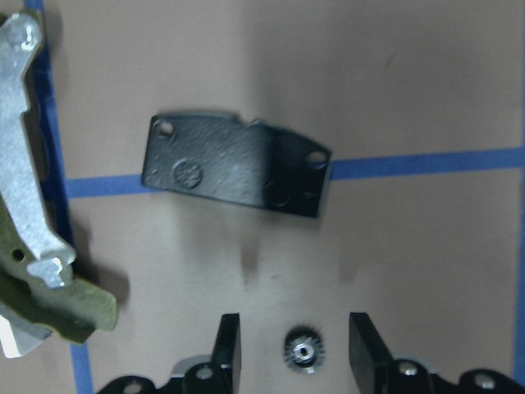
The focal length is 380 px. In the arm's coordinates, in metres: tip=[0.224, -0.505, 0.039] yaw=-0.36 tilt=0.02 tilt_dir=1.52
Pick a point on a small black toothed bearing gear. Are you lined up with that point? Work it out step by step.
Small black toothed bearing gear: pixel (303, 342)
Where the gripper would land: (289, 298)
Offset right in the picture ≈ 0.007 m
Offset up in the picture ≈ -0.025 m
Picture right, in the arm's axes = (cos(yaw), sin(yaw)) = (cos(-0.36), sin(-0.36)) = (0.936, -0.352)
Picture up, in the arm's axes = (-sin(yaw), cos(yaw)) = (0.352, 0.936)
Move = offset right · picture right + offset up · picture up = 0.007 · (0.936, -0.352) + (-0.025) · (0.352, 0.936) = (-0.002, -0.026) m
New position = tip + move = (0.224, -0.505) + (-0.002, -0.026) = (0.222, -0.531) m
Length of the move = √((-0.002)² + (-0.026)²) = 0.026 m
Lined up (within 0.02 m)? 0.026 ≥ 0.02, so no
